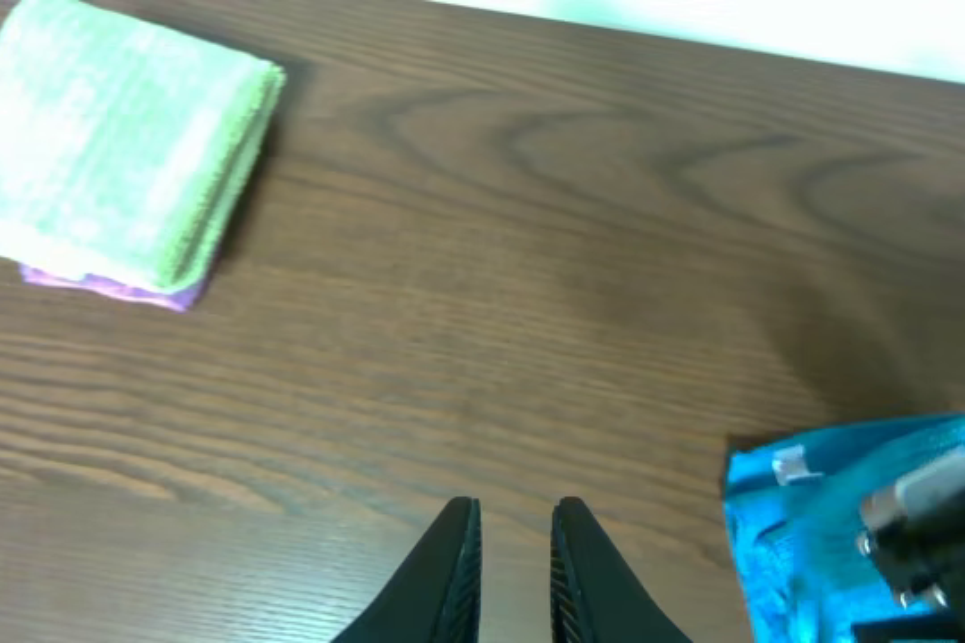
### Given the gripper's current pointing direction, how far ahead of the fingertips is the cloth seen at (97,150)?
Roughly 9.4in.

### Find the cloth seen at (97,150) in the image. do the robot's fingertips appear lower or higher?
Lower.

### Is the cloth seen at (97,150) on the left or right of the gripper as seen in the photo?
Left.

